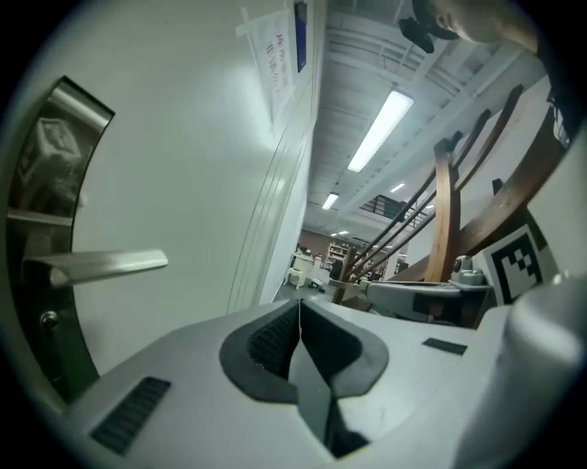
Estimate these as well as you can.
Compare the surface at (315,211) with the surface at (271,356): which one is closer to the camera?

The surface at (271,356)

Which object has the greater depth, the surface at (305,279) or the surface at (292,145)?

The surface at (305,279)

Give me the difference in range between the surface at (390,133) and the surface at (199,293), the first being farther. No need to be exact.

About 68 cm

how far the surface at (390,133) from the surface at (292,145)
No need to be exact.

About 102 cm

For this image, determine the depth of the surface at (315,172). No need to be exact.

About 273 cm

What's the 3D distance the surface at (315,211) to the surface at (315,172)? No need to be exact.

About 140 cm

